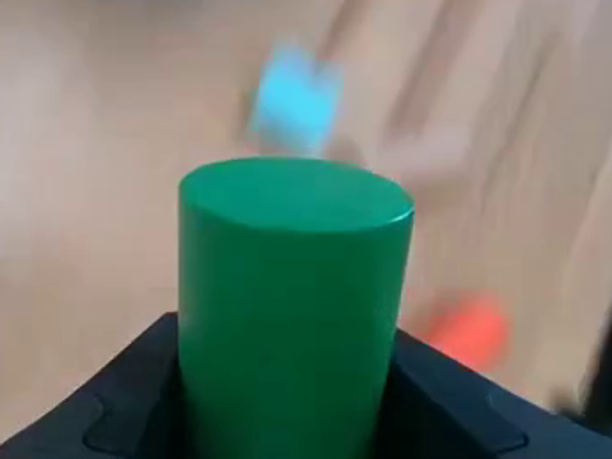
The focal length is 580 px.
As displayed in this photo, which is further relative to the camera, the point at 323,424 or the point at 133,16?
the point at 133,16

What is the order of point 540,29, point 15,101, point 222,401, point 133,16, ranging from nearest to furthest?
point 222,401
point 15,101
point 133,16
point 540,29

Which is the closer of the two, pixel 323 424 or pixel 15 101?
pixel 323 424

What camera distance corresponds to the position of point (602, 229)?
0.369 meters

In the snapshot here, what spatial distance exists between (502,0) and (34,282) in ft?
0.957

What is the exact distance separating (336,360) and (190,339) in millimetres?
19

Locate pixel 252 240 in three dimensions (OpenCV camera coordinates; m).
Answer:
(-0.006, 0.001, 0.065)

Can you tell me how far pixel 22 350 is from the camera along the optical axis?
204mm

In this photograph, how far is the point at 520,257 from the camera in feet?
1.099

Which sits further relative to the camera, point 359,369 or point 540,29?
point 540,29

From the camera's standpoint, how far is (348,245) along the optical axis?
66 millimetres

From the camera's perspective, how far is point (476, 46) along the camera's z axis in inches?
13.06

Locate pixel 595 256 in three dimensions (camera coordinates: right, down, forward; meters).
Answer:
(0.164, 0.016, 0.364)

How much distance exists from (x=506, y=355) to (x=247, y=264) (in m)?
0.288

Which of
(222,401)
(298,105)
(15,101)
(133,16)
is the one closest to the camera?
(222,401)

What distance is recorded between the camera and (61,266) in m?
0.214

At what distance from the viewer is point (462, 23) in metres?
0.328

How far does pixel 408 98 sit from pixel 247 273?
25.6 cm

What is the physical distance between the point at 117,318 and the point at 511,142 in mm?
234

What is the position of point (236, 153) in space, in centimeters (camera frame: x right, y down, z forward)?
(-3.1, -3.4, 25.6)

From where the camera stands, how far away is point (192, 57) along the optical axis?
0.816ft

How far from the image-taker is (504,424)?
6.8 centimetres

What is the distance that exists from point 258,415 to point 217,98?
20.1cm
